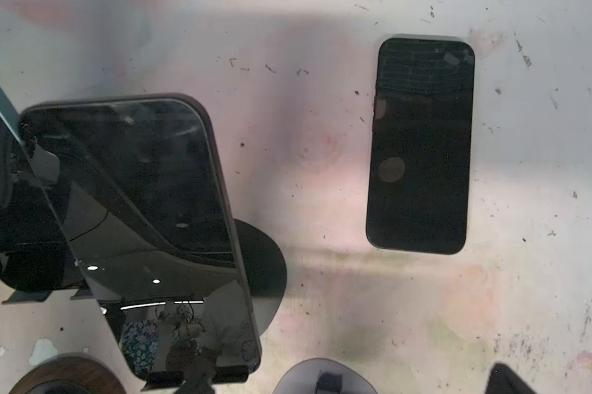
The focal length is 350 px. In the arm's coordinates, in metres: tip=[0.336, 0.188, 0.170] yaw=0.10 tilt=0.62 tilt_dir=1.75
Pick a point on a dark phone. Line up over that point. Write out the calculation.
Dark phone: pixel (424, 85)
Spot straight below the gripper: (353, 296)
Offset right in the picture ≈ 0.055 m
Offset up in the picture ≈ 0.143 m
Picture right, in the arm's axes = (cos(yaw), sin(yaw)) = (cos(0.10), sin(0.10)) = (0.995, 0.100)
Picture up, in the arm's axes = (-sin(yaw), cos(yaw)) = (-0.100, 0.995)
Move = offset right × picture right + offset up × picture up = 0.055 × (0.995, 0.100) + 0.143 × (-0.100, 0.995) = (0.040, 0.148) m
Target = tip + move = (0.336, 0.188) + (0.040, 0.148) = (0.376, 0.336) m
Length of the move = √(0.040² + 0.148²) = 0.153 m
Lined up before the move (within 0.02 m)? 0.153 ≥ 0.02, so no
